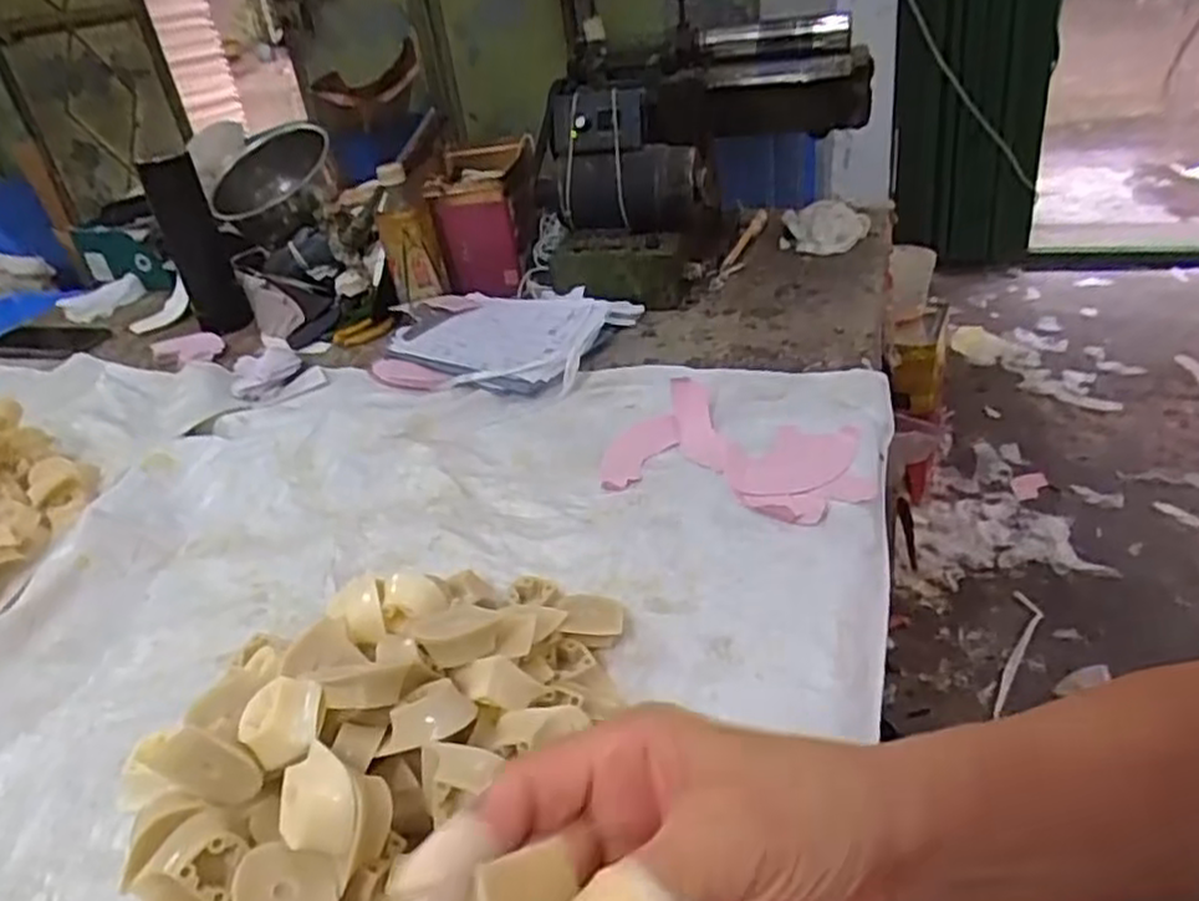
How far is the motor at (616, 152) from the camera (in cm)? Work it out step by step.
Edges: (537, 193), (719, 193)
True span ≈ 20.5 cm
Apparent span = 719 - 537 = 182 px
Focal length ≈ 830 px
Distance from the camera = focal length × true span / apparent span = 830 × 20.5 / 182 = 93.5 cm
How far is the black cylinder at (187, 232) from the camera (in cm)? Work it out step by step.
Edges: (159, 157), (230, 333)
True span ≈ 23.6 cm
Apparent span = √((230 - 159)² + (333 - 157)²) = 190 px
Distance from the camera = focal length × true span / apparent span = 830 × 23.6 / 190 = 103.1 cm
